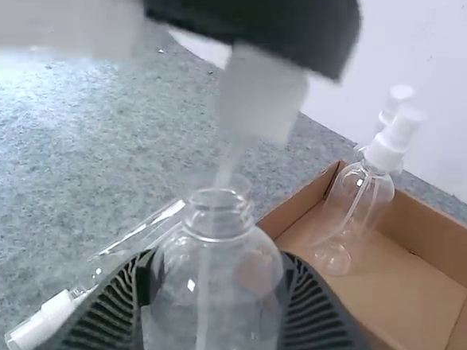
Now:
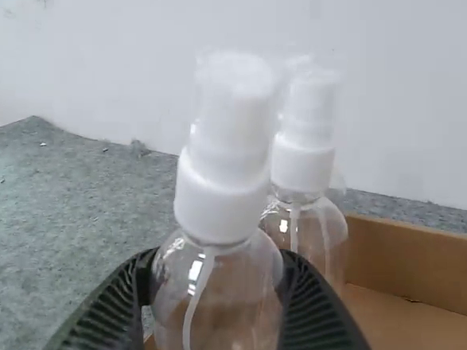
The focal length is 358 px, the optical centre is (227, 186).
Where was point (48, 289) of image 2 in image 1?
[178, 172]
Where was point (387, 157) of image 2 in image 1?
[437, 152]
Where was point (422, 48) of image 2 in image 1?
out of view
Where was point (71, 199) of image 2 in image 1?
[188, 110]
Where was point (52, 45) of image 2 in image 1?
out of view
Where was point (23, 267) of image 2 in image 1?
[160, 152]
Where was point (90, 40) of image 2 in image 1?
out of view
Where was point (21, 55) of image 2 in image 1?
out of view
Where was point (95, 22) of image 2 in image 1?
out of view
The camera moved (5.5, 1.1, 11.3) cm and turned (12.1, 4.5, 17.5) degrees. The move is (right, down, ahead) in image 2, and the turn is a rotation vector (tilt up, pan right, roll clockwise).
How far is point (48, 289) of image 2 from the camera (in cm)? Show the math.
In image 1: (178, 172)
Lens distortion: small
Corrected for the turn = (178, 172) rotated by (-12.1, -4.5, -17.5) degrees = (158, 268)
Parallax in x = 158 − 48 = 110 px
Pixels from centre = 158 − 227 = -69 px
Depth = (focal length × move right − pixels from centre × move ahead) ÷ parallax = (358 × 5.5 − (-69) × 11.3) ÷ 110 = (1969 − (-779.7)) ÷ 110 = 2748.7 ÷ 110 = 25.0 cm
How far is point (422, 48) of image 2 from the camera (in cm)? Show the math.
In image 1: out of view, so can't triangulate
Depth by eye ≈ 28.7 cm
